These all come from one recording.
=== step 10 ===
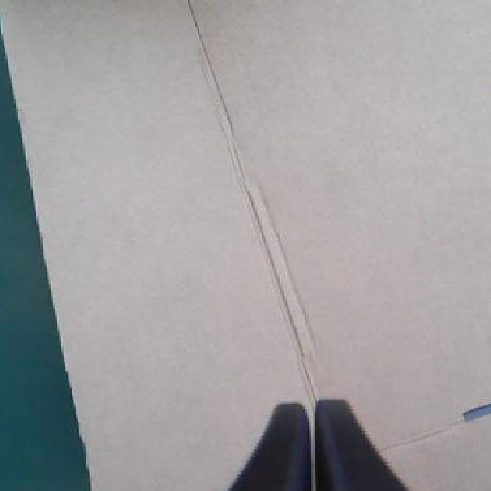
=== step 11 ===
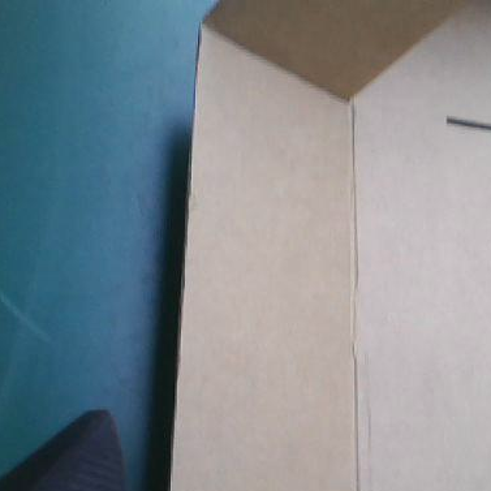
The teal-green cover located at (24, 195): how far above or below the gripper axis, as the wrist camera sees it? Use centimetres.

Up 0.7 cm

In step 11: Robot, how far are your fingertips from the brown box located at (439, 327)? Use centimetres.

22.7 cm

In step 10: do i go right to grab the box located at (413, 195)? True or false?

True

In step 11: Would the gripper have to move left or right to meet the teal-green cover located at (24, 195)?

Left

